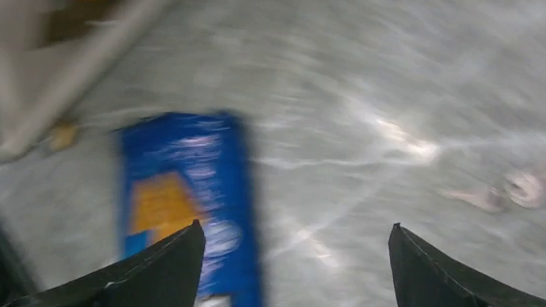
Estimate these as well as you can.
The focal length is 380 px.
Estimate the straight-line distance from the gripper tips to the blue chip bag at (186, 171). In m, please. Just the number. 0.223
